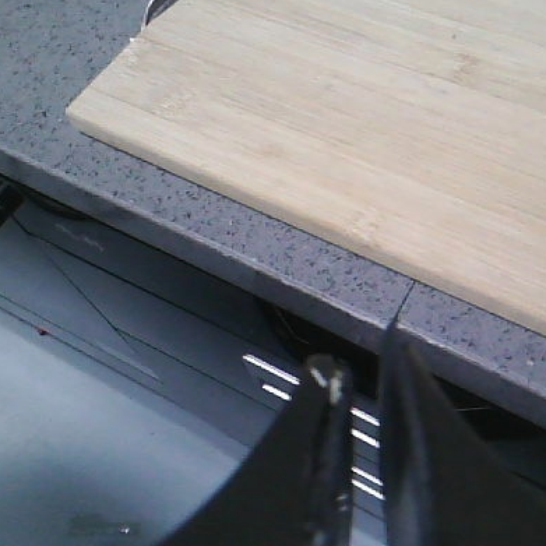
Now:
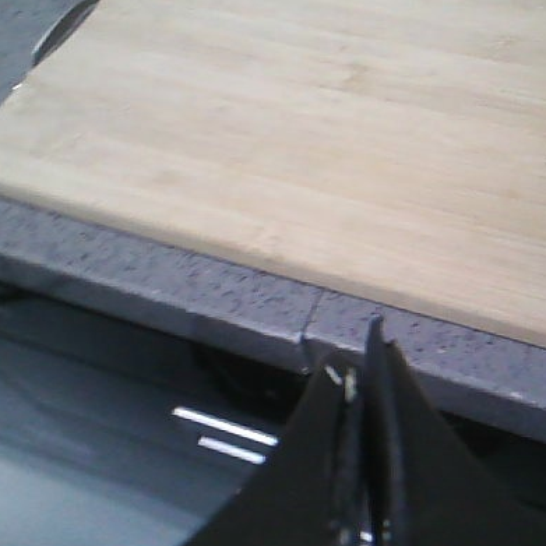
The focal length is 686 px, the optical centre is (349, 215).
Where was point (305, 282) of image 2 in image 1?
[398, 272]
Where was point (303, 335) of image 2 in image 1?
[393, 324]
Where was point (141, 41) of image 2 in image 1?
[254, 6]
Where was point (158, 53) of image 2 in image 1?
[270, 21]
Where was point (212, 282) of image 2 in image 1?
[309, 258]
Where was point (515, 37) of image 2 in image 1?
out of view
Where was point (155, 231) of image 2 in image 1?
[256, 204]
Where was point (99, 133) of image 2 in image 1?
[208, 98]
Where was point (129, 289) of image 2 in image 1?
[225, 258]
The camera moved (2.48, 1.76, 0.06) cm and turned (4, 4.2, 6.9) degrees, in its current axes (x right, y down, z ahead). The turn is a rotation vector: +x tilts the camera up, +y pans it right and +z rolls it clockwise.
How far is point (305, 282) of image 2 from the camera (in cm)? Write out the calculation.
Same point in image 1: (398, 272)
Lens distortion: small
Corrected for the turn = (398, 272) rotated by (-4, -4.2, -6.9) degrees = (357, 317)
Disparity in x = 357 - 305 = 52 px
Pixels from centre = 357 - 349 = 8 px
Depth = (focal length * move right - pixels from centre * move ahead) / disparity = (686 * 2.48 - 8 * 0.06) / 52 = (1701.28 - 0.48) / 52 = 1700.8 / 52 = 32.7 cm
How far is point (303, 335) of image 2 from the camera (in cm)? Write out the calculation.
Same point in image 1: (393, 324)
Lens distortion: small
Corrected for the turn = (393, 324) rotated by (-4, -4.2, -6.9) degrees = (359, 370)
Disparity in x = 359 - 303 = 56 px
Pixels from centre = 359 - 349 = 10 px
Depth = (focal length * move right - pixels from centre * move ahead) / disparity = (686 * 2.48 - 10 * 0.06) / 56 = (1701.28 - 0.6) / 56 = 1700.68 / 56 = 30.4 cm
